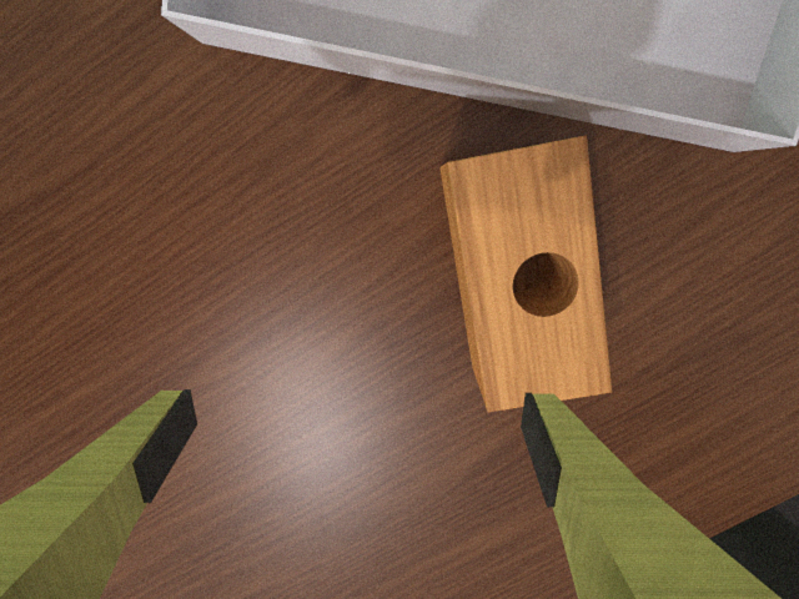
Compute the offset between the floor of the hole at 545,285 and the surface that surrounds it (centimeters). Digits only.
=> 5.1
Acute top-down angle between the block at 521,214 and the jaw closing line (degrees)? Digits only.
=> 79
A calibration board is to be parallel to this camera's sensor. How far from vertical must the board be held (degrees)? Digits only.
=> 77
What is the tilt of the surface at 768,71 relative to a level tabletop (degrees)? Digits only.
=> 90
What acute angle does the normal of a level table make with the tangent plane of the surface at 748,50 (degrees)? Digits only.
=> 90
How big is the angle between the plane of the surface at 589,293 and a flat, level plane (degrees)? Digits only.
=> 0
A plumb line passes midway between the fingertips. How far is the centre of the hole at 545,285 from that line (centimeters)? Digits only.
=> 6.9
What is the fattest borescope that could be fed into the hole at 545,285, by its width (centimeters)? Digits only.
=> 2.7
